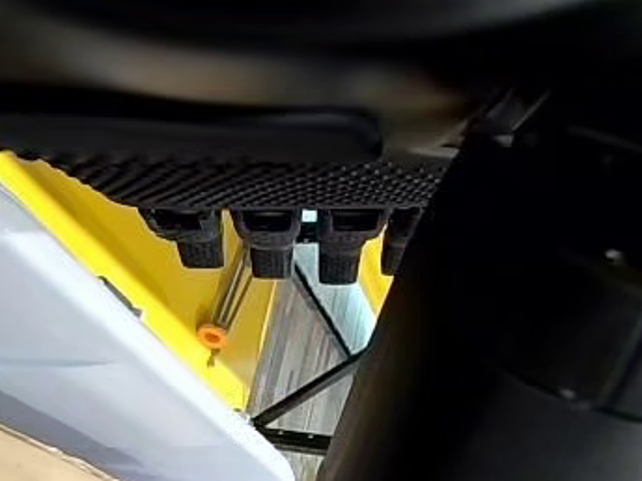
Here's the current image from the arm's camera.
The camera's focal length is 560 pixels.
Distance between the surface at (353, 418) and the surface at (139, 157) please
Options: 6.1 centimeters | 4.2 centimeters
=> 4.2 centimeters
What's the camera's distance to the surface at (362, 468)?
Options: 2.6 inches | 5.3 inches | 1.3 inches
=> 2.6 inches
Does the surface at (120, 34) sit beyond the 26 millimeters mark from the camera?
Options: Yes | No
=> Yes
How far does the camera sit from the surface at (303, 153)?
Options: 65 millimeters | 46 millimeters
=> 65 millimeters
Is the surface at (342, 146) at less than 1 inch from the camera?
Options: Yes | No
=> No
